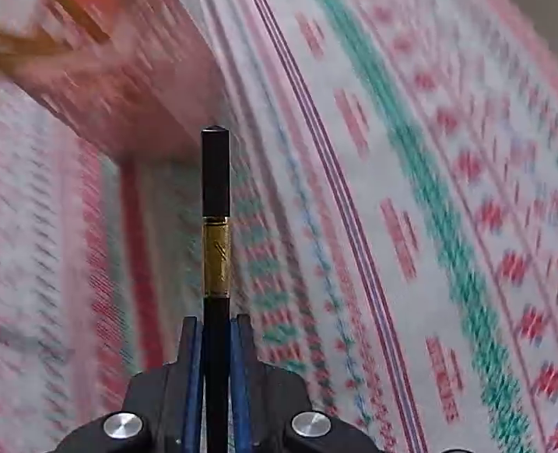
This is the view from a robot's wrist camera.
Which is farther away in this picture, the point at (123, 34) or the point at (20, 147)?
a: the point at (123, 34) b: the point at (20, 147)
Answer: b
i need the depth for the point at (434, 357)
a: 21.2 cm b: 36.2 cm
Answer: a
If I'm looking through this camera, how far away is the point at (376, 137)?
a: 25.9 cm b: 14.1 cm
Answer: a
